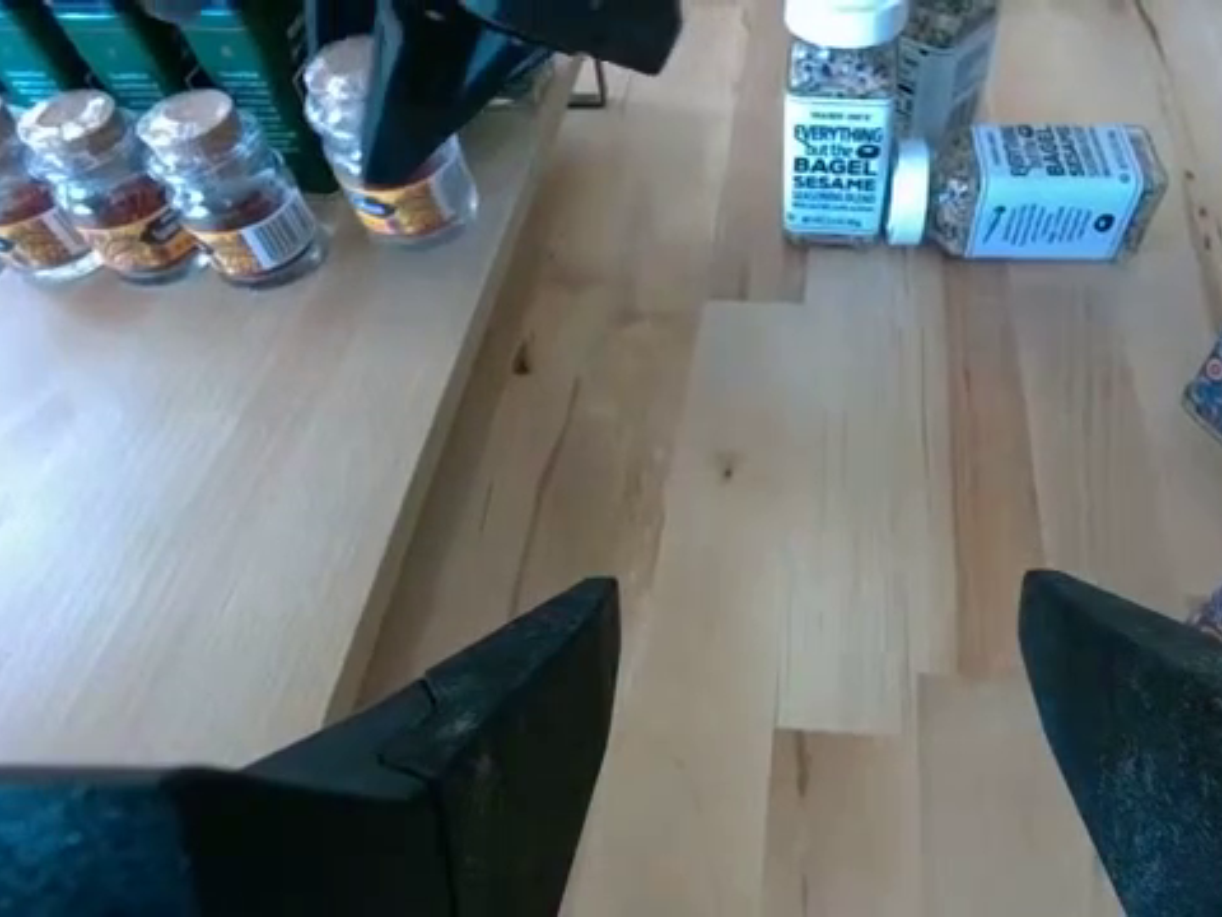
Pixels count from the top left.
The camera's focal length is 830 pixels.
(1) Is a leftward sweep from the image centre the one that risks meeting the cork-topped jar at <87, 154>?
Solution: Yes
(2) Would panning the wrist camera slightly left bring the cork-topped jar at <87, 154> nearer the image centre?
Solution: Yes
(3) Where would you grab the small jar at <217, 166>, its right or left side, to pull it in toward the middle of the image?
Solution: Right
